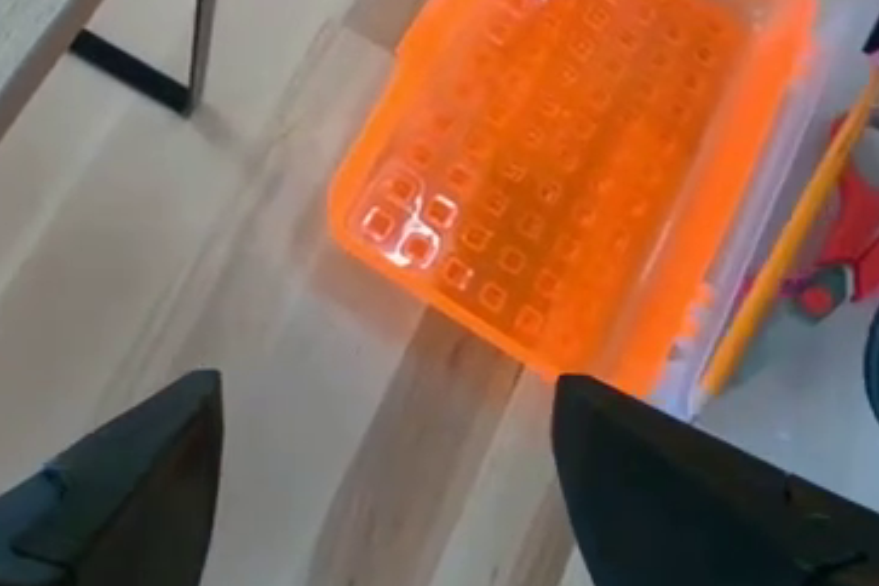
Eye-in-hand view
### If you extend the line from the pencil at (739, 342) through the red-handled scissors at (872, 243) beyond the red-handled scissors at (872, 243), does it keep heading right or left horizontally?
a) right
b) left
a) right

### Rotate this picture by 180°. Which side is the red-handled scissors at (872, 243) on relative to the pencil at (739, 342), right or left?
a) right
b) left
b) left

